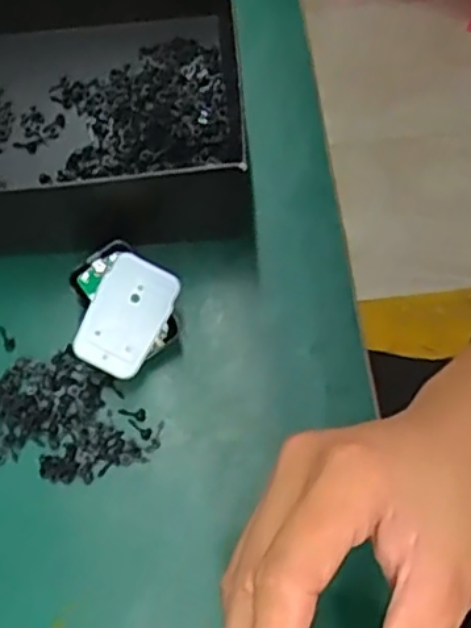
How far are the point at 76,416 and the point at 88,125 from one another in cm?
20.7

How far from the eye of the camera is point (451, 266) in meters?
1.329

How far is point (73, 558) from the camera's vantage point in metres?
0.441

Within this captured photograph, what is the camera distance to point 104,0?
1.829ft

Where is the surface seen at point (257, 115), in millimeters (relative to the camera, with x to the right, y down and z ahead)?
(14, -136, 540)

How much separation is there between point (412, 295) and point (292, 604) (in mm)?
1111

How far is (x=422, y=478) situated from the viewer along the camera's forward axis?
0.266 metres

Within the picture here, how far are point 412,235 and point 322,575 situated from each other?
111.3 centimetres

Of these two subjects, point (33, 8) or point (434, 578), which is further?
point (33, 8)

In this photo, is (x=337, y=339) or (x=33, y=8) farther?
(x=33, y=8)

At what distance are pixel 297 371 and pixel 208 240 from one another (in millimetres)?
107

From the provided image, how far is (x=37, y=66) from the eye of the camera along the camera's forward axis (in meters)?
0.558

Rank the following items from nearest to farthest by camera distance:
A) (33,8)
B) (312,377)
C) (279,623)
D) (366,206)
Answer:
(279,623)
(312,377)
(33,8)
(366,206)

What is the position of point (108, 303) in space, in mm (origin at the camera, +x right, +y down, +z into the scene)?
(-75, -6, 460)

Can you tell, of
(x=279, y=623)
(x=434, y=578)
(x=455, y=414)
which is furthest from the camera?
(x=455, y=414)

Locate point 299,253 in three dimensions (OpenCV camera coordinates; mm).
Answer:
(42, -40, 528)

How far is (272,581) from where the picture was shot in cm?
23.9

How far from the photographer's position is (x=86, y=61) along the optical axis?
560 millimetres

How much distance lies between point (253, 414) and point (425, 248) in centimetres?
90.7

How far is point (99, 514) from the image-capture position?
0.450 metres

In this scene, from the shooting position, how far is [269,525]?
0.880ft

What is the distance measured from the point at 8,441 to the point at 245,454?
0.144 metres

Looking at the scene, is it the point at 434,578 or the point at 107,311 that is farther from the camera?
the point at 107,311
